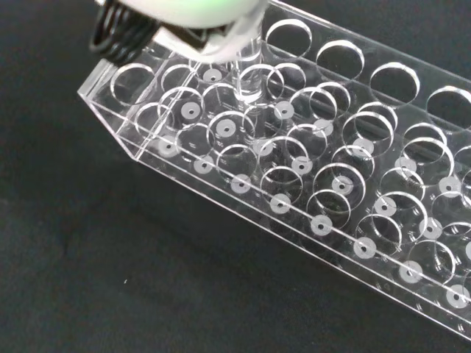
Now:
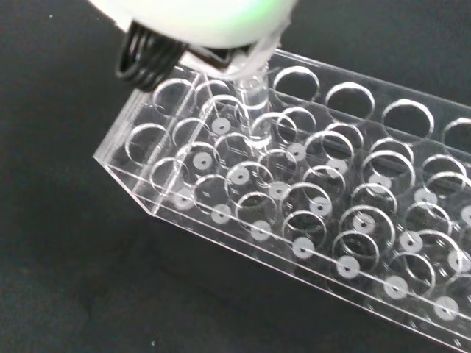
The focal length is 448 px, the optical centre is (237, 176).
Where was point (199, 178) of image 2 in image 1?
[185, 126]
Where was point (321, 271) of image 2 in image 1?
[296, 227]
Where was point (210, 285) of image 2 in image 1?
[187, 232]
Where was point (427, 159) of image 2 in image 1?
[411, 126]
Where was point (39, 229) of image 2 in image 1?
[21, 163]
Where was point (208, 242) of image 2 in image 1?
[190, 191]
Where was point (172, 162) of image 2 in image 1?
[157, 106]
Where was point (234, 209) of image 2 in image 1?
[216, 158]
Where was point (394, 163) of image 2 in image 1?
[378, 129]
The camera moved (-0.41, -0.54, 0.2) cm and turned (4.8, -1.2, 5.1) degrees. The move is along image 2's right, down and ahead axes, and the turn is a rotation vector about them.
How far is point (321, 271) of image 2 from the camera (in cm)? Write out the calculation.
Match in image 1: (296, 227)
Lens distortion: small
With the camera's turn undone = (296, 227) rotated by (-4.8, 1.2, -5.1) degrees = (312, 260)
Shift in y = 260 - 271 = -11 px
Pixels from centre = 260 - 176 = 84 px
Depth = (focal length * move down - pixels from centre * move ahead) / shift = (448 * (-0.54) - 84 * 0.2) / (-11) = (-241.92 - 16.8) / (-11) = -258.72 / (-11) = 23.5 cm
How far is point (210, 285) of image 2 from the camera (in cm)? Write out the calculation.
Match in image 1: (187, 232)
Lens distortion: small
With the camera's turn undone = (187, 232) rotated by (-4.8, 1.2, -5.1) degrees = (203, 274)
Shift in y = 274 - 285 = -11 px
Pixels from centre = 274 - 176 = 98 px
Depth = (focal length * move down - pixels from centre * move ahead) / shift = (448 * (-0.54) - 98 * 0.2) / (-11) = (-241.92 - 19.6) / (-11) = -261.52 / (-11) = 23.8 cm
